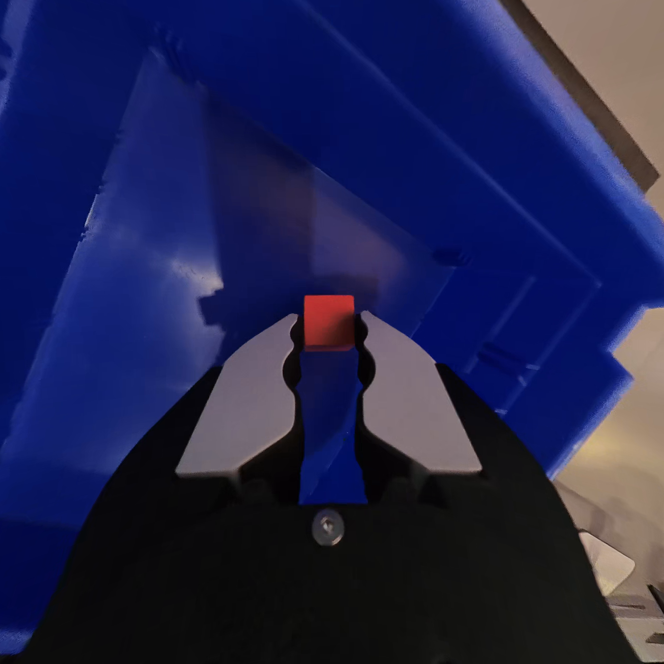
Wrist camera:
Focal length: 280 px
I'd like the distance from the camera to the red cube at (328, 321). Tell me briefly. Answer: 13.4 centimeters from the camera.
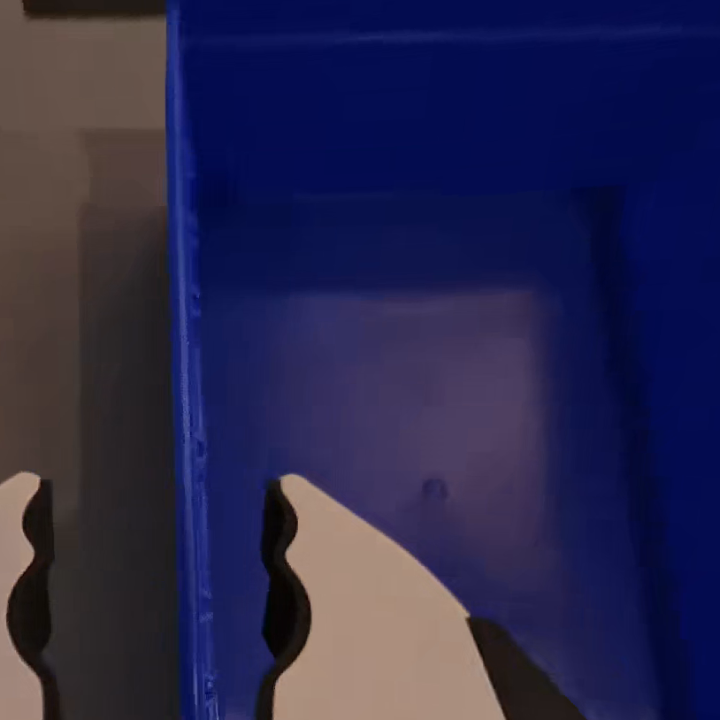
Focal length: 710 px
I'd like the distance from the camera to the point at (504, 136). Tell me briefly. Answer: 32.9 centimeters from the camera.
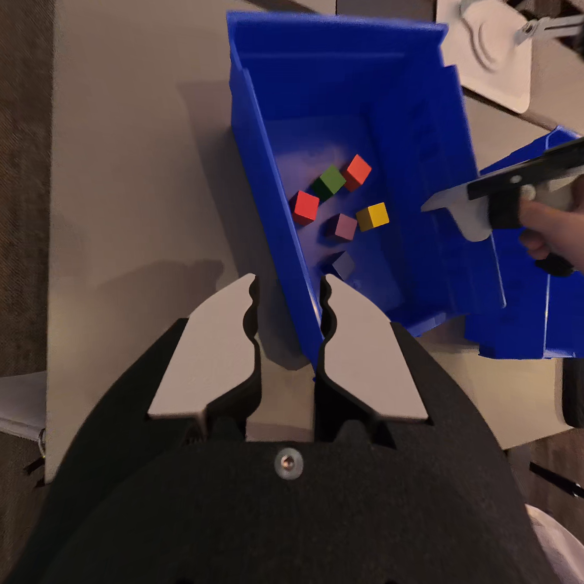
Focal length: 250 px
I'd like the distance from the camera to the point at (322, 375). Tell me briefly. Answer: 7.2 centimeters from the camera.
